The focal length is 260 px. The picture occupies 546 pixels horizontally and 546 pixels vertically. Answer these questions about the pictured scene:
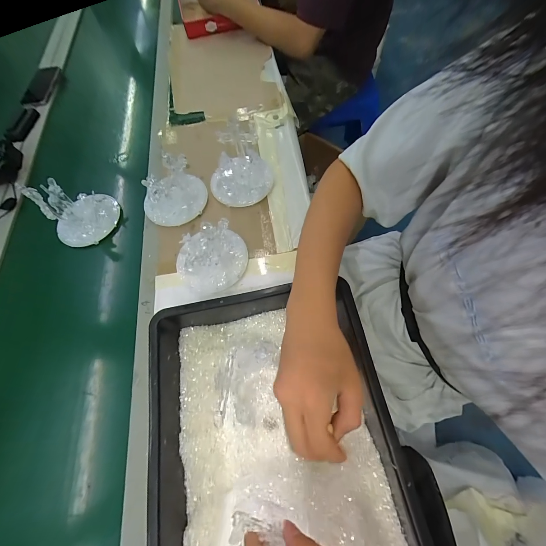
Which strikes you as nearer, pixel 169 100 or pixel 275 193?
pixel 275 193

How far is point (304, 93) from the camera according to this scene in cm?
88.2

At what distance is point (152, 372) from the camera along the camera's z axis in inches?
12.64

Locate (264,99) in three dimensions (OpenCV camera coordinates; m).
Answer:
(-0.024, -0.501, 0.745)

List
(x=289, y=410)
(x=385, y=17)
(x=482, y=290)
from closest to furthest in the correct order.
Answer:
(x=289, y=410), (x=482, y=290), (x=385, y=17)

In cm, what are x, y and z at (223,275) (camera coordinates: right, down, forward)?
(-8.8, 0.4, 45.7)

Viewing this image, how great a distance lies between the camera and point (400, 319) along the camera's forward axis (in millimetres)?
436

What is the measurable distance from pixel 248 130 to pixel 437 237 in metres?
0.530

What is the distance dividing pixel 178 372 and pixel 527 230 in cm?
42.8

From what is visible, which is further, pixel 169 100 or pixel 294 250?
pixel 169 100

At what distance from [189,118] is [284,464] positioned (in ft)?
2.458

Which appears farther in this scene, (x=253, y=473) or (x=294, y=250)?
(x=294, y=250)

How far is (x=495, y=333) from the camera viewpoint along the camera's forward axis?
0.821ft

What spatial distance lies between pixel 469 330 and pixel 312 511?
0.262m

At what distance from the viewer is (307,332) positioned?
26.7 centimetres

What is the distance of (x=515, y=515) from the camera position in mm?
653

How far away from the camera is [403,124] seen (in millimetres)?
278

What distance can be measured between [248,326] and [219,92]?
0.771 m

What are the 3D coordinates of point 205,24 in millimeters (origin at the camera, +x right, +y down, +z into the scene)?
(-208, -774, 802)

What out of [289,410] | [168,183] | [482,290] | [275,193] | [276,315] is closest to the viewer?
[289,410]

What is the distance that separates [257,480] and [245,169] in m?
0.528

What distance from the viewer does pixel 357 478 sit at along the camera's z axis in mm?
298

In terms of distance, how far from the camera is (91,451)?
687 mm
